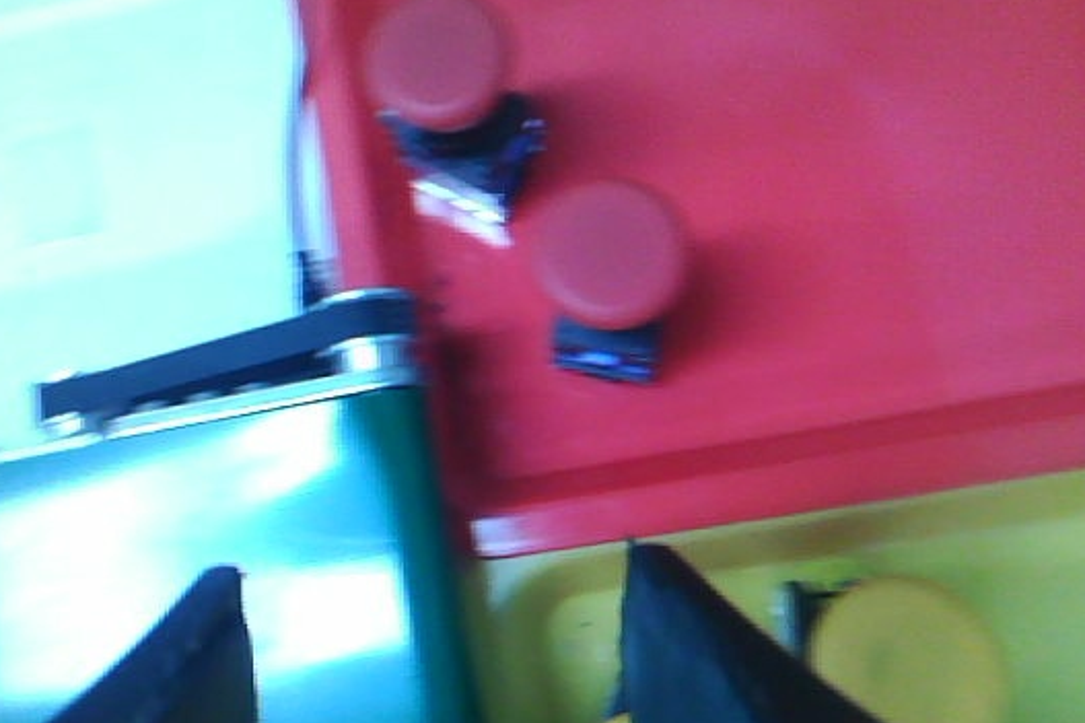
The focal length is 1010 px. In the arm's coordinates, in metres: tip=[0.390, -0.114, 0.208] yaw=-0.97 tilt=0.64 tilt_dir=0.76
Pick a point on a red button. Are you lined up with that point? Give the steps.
Red button: at (612, 248)
Where the gripper would land, going straight down: (526, 638)
Gap right in the image ≈ 0.028 m
Gap up in the image ≈ 0.089 m
Image right, in the arm's axes = (cos(yaw), sin(yaw)) = (cos(-0.97), sin(-0.97)) = (0.565, -0.825)
Image up, in the arm's axes = (-sin(yaw), cos(yaw)) = (0.825, 0.565)
Move = gap right × image right + gap up × image up = 0.028 × (0.565, -0.825) + 0.089 × (0.825, 0.565) = (0.089, 0.027) m
Target = tip + move = (0.390, -0.114) + (0.089, 0.027) = (0.479, -0.087) m
Distance to move = √(0.089² + 0.027²) = 0.093 m
Lined up (within 0.02 m)? 0.093 ≥ 0.02, so no
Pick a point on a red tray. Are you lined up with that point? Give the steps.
Red tray: at (847, 73)
Where the gripper would land, going straight down: (526, 638)
Gap right in the image ≈ 0.108 m
Gap up in the image ≈ 0.168 m
Image right, in the arm's axes = (cos(yaw), sin(yaw)) = (cos(-0.97), sin(-0.97)) = (0.565, -0.825)
Image up, in the arm's axes = (-sin(yaw), cos(yaw)) = (0.825, 0.565)
Move = gap right × image right + gap up × image up = 0.108 × (0.565, -0.825) + 0.168 × (0.825, 0.565) = (0.200, 0.006) m
Target = tip + move = (0.390, -0.114) + (0.200, 0.006) = (0.590, -0.108) m
Distance to move = √(0.200² + 0.006²) = 0.200 m
Lined up (within 0.02 m)? 0.200 ≥ 0.02, so no
